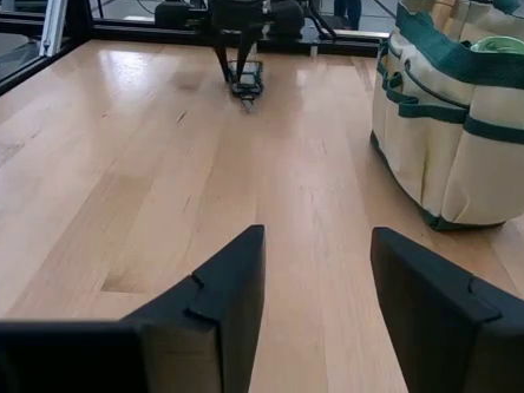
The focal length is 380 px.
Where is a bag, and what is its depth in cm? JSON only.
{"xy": [482, 125], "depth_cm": 24.5}
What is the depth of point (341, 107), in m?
0.506
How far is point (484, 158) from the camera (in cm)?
25.8
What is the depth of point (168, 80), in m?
0.544
